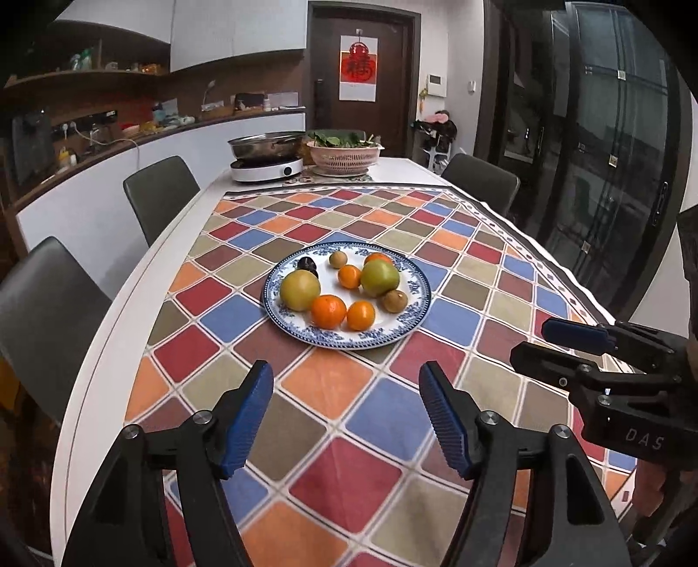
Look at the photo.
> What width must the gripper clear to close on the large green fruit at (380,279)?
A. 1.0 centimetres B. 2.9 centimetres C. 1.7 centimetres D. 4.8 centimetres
D. 4.8 centimetres
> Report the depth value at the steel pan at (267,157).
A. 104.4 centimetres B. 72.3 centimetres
B. 72.3 centimetres
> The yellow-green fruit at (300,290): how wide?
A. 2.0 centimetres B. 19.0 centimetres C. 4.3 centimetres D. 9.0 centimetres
C. 4.3 centimetres
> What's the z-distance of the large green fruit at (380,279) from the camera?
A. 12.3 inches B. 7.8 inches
A. 12.3 inches
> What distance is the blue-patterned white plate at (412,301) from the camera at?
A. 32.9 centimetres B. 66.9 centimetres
A. 32.9 centimetres
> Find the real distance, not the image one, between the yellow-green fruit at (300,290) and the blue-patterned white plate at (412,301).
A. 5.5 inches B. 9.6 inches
A. 5.5 inches
